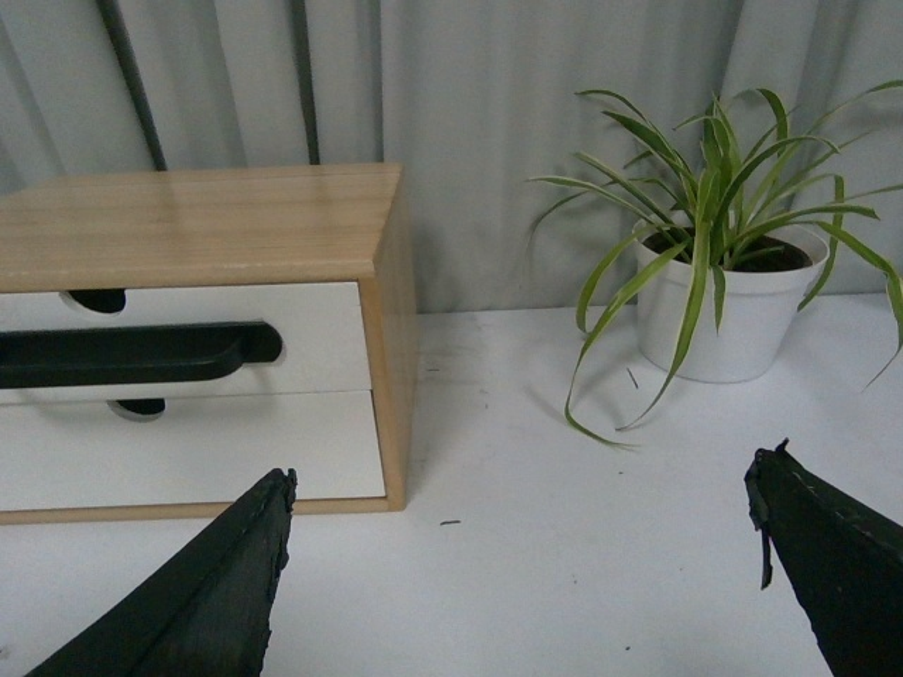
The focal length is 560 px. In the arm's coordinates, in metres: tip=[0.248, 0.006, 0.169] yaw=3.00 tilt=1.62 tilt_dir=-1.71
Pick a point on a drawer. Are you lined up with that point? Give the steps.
Drawer: pixel (318, 320)
Spot straight below the gripper: below the image
Offset right in the image ≈ -0.094 m
Offset up in the image ≈ 0.234 m
Image right, in the arm's axes = (cos(yaw), sin(yaw)) = (cos(3.00), sin(3.00)) = (-0.990, 0.141)
Image up, in the arm's axes = (-sin(yaw), cos(yaw)) = (-0.141, -0.990)
Move = offset right × image right + offset up × image up = -0.094 × (-0.990, 0.141) + 0.234 × (-0.141, -0.990) = (0.060, -0.245) m
New position = tip + move = (0.248, 0.006) + (0.060, -0.245) = (0.308, -0.239) m
Distance to move = √(0.060² + (-0.245)²) = 0.252 m
Lined up (within 0.02 m)? 0.252 ≥ 0.02, so no
